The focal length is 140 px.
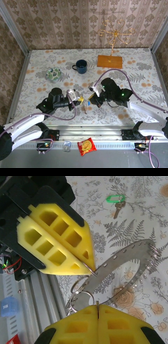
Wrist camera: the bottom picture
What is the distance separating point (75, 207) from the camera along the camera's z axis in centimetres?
38.7

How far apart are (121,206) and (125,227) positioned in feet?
0.208

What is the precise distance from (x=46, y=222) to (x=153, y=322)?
0.709 ft

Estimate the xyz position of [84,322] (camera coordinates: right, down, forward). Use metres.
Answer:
(0.000, 0.032, 0.070)

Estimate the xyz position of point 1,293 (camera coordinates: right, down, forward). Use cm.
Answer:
(-22.1, 9.0, 38.4)

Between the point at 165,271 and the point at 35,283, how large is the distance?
29.1cm

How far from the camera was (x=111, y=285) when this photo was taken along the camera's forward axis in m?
0.260

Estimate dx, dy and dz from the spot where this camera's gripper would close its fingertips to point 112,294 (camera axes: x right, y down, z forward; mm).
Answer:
(44, 29, 161)

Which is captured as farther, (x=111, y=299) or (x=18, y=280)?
(x=18, y=280)

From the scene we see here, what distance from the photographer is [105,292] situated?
0.261 metres

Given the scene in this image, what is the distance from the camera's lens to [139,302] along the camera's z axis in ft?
0.746

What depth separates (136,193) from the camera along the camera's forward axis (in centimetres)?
31.6

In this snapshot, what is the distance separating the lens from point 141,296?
23.0 cm

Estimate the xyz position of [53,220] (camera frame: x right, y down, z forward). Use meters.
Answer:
(-0.023, -0.031, 0.107)

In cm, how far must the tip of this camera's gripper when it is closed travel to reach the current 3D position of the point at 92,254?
4.2

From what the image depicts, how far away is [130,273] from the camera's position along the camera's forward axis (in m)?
0.253

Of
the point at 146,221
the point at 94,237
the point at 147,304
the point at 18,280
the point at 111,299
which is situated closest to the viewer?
the point at 147,304

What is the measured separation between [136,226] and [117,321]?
25.7 centimetres

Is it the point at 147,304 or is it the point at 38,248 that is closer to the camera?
the point at 38,248

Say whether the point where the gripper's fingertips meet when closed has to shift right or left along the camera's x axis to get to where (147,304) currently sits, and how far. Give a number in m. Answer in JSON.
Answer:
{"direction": "right", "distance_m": 0.098}

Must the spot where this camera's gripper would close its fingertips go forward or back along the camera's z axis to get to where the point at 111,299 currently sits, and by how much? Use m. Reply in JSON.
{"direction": "forward", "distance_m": 0.158}

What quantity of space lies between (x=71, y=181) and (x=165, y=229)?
1.107 feet

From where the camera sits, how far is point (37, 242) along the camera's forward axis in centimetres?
10.0

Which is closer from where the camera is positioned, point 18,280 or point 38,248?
point 38,248

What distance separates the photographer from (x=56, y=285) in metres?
0.320

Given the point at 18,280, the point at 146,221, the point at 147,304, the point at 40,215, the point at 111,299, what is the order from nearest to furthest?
the point at 40,215 < the point at 147,304 < the point at 111,299 < the point at 146,221 < the point at 18,280

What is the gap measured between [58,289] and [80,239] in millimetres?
228
